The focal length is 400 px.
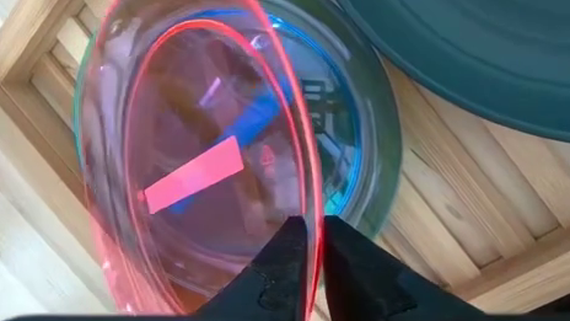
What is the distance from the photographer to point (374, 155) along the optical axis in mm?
157

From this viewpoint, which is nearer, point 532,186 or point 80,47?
point 532,186

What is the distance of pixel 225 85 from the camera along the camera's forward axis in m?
0.152

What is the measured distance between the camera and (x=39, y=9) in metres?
0.181

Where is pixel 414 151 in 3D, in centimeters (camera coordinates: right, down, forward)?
(5.6, -0.4, 17.4)

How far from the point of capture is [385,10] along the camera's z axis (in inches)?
4.93

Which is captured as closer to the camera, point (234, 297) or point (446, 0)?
point (234, 297)

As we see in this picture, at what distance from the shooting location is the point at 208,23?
14.9 centimetres

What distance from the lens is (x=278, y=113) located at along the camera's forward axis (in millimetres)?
144

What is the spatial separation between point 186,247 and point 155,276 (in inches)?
0.88

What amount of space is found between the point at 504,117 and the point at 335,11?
68 millimetres

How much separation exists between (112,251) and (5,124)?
84mm

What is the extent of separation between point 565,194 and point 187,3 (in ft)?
0.556

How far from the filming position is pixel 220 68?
152 mm

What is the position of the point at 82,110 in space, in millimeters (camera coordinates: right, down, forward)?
(-93, -23, 180)

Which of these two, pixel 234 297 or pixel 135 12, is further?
pixel 135 12

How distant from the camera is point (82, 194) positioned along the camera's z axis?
0.203 metres
